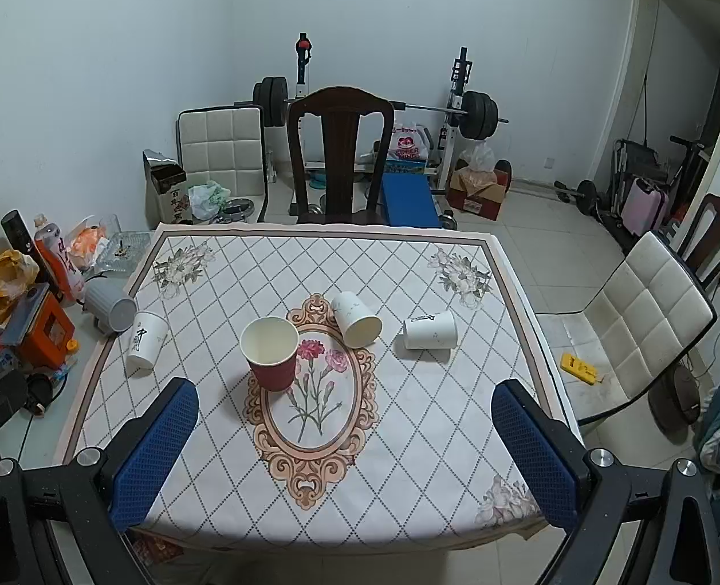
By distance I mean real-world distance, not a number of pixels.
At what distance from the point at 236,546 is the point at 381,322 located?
0.428m

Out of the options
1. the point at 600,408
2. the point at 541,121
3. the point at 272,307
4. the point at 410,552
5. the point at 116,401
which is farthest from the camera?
the point at 541,121

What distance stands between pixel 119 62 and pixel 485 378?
1318 millimetres

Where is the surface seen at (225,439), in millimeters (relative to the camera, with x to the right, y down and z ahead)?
(-198, 222, 468)

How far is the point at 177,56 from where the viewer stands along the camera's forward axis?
3.647 feet

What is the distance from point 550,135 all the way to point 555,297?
4.690 feet

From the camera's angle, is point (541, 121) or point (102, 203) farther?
point (541, 121)

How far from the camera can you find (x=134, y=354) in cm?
49.3

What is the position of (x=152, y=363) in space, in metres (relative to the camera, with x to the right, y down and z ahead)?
(-0.349, 0.123, 0.514)

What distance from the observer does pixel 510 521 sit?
1.330ft

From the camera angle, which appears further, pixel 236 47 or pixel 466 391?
pixel 236 47

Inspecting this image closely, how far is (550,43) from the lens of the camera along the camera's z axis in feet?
5.759

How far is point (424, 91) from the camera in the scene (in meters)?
2.060

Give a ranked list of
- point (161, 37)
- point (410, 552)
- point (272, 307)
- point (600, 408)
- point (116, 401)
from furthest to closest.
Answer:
point (161, 37) > point (600, 408) > point (272, 307) > point (116, 401) > point (410, 552)

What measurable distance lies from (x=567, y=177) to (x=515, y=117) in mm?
819

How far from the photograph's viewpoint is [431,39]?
179.3 cm

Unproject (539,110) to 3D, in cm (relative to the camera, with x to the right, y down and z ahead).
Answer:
(136.9, -134.8, 214.5)

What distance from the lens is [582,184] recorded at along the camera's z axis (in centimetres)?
248.1

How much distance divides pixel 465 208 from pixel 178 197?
1.782m

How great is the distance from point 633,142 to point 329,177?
104.17 inches

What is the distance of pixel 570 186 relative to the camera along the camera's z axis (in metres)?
2.635

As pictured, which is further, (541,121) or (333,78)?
(541,121)

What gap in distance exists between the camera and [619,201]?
2.291 m
